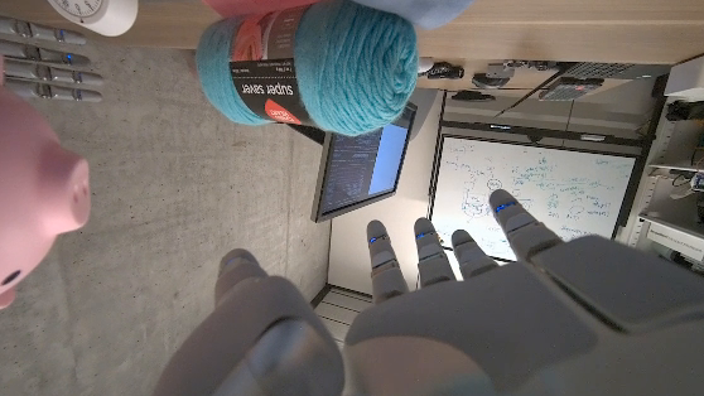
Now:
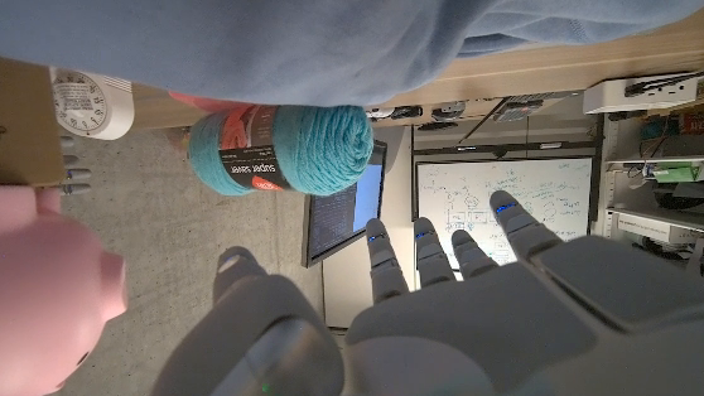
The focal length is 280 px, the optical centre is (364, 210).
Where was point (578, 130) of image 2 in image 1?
[626, 126]
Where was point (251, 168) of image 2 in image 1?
[265, 88]
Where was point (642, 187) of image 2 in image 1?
[686, 198]
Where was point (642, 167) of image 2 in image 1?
[692, 176]
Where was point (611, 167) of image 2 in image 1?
[655, 171]
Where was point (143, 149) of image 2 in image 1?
[160, 72]
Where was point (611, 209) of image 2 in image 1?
[643, 217]
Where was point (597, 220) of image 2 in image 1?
[625, 225]
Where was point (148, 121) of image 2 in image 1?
[165, 37]
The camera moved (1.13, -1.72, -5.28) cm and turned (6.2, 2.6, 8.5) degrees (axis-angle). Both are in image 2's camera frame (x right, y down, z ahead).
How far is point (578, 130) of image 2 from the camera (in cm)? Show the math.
In image 1: (626, 126)
Lens distortion: small
Corrected for the turn = (626, 126) rotated by (-6.2, -2.6, -8.5) degrees = (584, 127)
Disparity in x = 584 − 578 = 6 px, too small to triangulate
Depth by eye ≈ 191.4 cm
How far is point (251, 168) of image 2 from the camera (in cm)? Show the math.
In image 1: (265, 88)
Lens distortion: small, but non-square pixels can throw off triangulation
Depth by eye ≈ 33.0 cm
